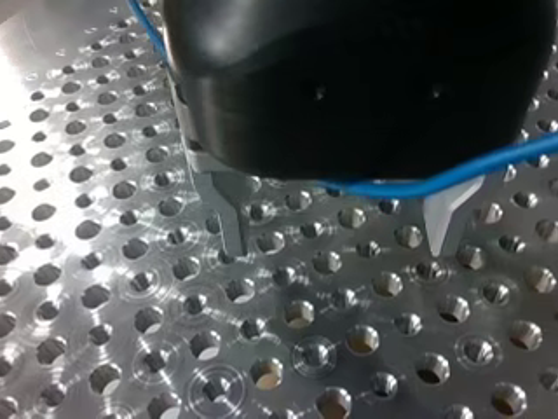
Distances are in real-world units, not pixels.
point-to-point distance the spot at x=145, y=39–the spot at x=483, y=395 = 8in
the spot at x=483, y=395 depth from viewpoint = 5in
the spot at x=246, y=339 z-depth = 6in
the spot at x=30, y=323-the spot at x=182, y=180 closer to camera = the spot at x=30, y=323
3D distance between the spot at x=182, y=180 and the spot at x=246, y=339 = 3in
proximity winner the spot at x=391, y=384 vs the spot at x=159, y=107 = the spot at x=391, y=384
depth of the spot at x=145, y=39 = 10in
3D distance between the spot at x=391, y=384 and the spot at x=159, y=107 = 6in
